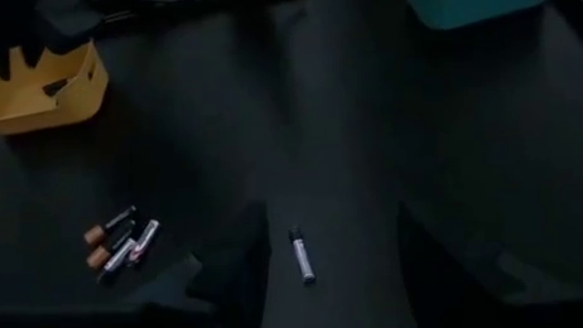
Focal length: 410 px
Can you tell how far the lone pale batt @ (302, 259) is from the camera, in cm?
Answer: Approximately 31.9 centimeters.
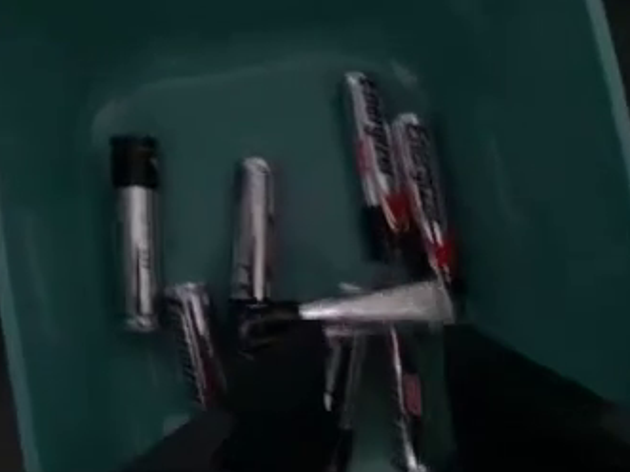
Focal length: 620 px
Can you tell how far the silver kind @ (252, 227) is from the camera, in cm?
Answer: Approximately 14.0 centimeters.
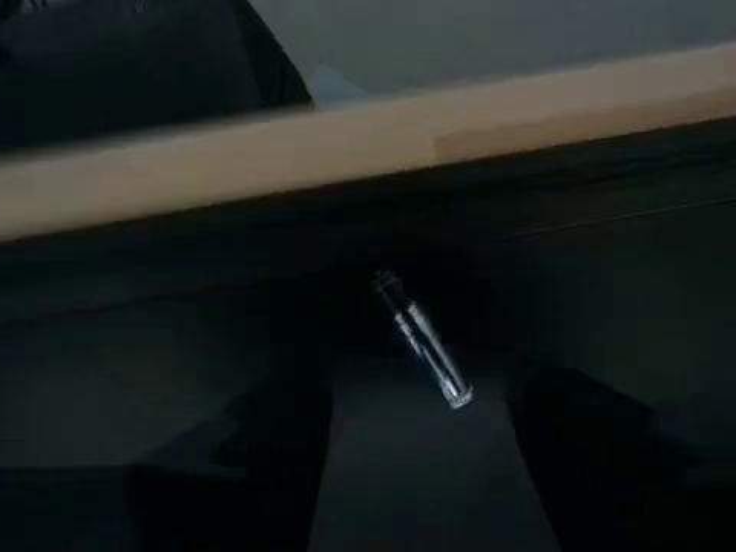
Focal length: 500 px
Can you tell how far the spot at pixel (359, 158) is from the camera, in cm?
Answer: Approximately 12.5 centimeters.
